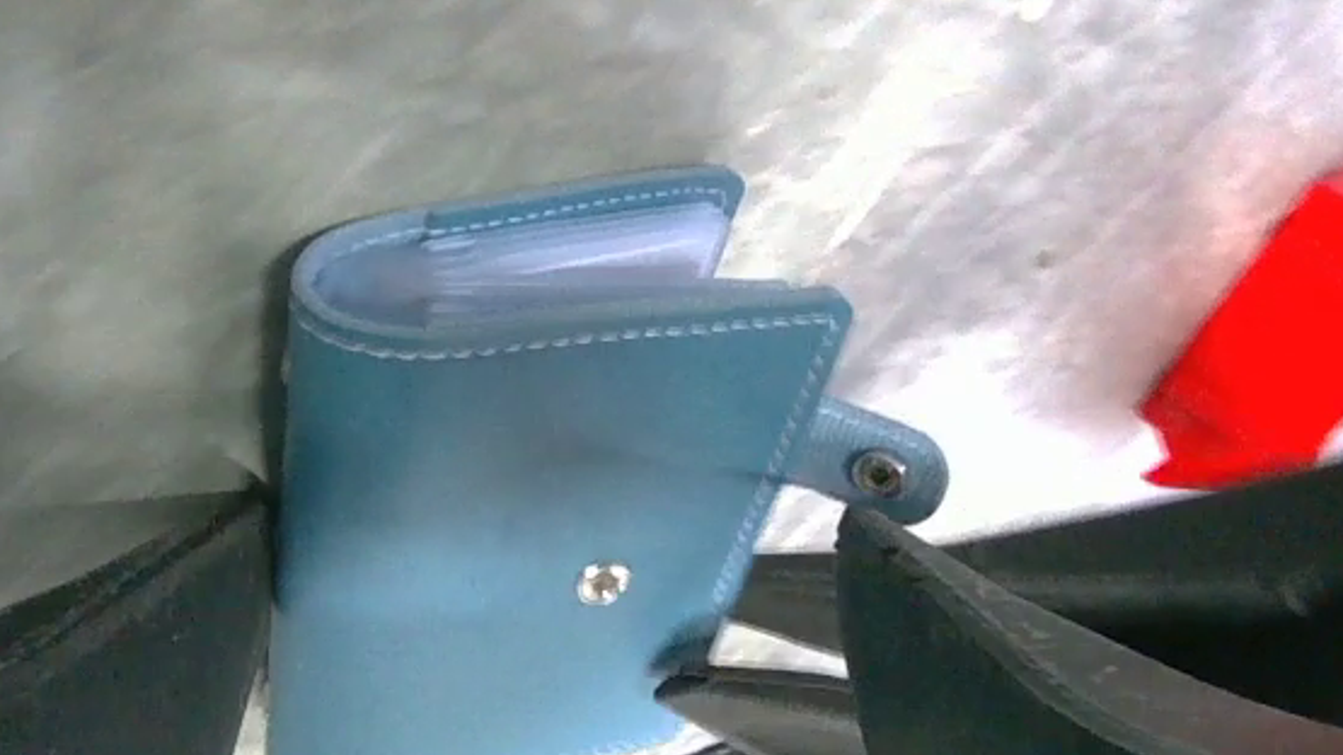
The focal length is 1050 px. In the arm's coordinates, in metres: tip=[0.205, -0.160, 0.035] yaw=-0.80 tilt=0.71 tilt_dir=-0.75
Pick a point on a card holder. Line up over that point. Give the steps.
Card holder: at (516, 543)
Going straight down, the gripper lands at: (552, 523)
Error right in the image ≈ -0.007 m
Error up in the image ≈ 0.001 m
Image right, in the arm's axes = (cos(yaw), sin(yaw)) = (cos(-0.80), sin(-0.80)) = (0.697, -0.717)
Image up, in the arm's axes = (-sin(yaw), cos(yaw)) = (0.717, 0.697)
Move = error right × image right + error up × image up = -0.007 × (0.697, -0.717) + 0.001 × (0.717, 0.697) = (-0.004, 0.006) m
Target = tip + move = (0.205, -0.160) + (-0.004, 0.006) = (0.201, -0.154) m
Length of the move = √((-0.004)² + 0.006²) = 0.007 m
Already lined up (within 0.02 m)? 0.007 < 0.02, so yes
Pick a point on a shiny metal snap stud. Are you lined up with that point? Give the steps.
Shiny metal snap stud: at (606, 584)
Going straight down, the gripper lands at: (552, 523)
Error right in the image ≈ 0.004 m
Error up in the image ≈ -0.013 m
Image right, in the arm's axes = (cos(yaw), sin(yaw)) = (cos(-0.80), sin(-0.80)) = (0.697, -0.717)
Image up, in the arm's axes = (-sin(yaw), cos(yaw)) = (0.717, 0.697)
Move = error right × image right + error up × image up = 0.004 × (0.697, -0.717) + (-0.013) × (0.717, 0.697) = (-0.007, -0.012) m
Target = tip + move = (0.205, -0.160) + (-0.007, -0.012) = (0.198, -0.172) m
Length of the move = √((-0.007)² + (-0.012)²) = 0.014 m
Lined up (within 0.02 m)? 0.014 < 0.02, so yes
